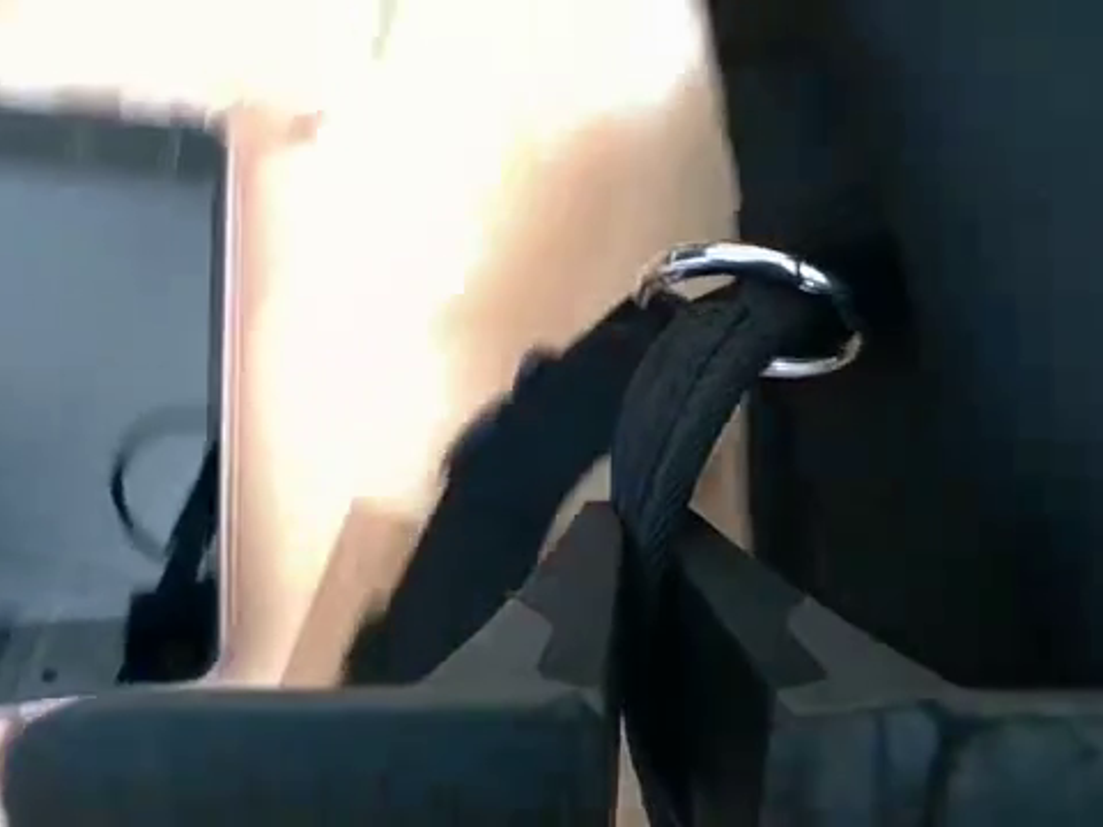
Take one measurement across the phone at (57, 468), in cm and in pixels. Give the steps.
Real size ≈ 15.1 cm
Opposite edges: (36, 698), (92, 108)
Size in the image = √((92 - 36)² + (698 - 108)²) = 593 px
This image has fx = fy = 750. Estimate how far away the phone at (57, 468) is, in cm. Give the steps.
Depth = focal length × real size / size in the image = 750 × 15.1 / 593 = 19.1 cm
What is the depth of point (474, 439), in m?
0.216
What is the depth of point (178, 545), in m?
0.187
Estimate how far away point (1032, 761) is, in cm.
3.4
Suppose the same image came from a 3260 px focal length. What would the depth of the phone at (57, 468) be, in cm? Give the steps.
Depth = focal length × real size / size in the image = 3260 × 15.1 / 593 = 83.0 cm
